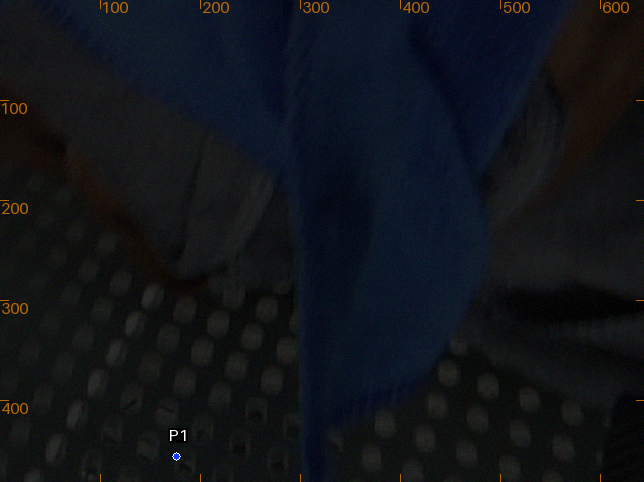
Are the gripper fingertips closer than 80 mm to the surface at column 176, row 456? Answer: no
